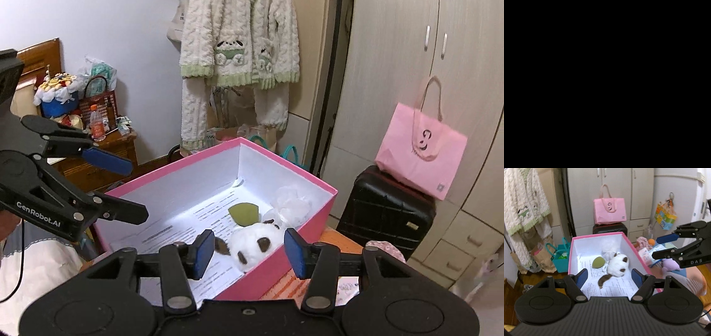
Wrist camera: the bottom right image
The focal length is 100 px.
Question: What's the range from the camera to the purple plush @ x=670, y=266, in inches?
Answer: around 13.3 inches

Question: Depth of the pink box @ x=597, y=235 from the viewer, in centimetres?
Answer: around 37.7 centimetres

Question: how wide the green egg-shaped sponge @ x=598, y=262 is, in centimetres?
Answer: around 5.2 centimetres

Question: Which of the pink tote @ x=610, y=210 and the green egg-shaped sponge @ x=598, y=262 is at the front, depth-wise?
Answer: the green egg-shaped sponge

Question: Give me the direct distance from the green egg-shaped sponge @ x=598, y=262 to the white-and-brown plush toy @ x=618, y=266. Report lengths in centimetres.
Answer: around 8.3 centimetres

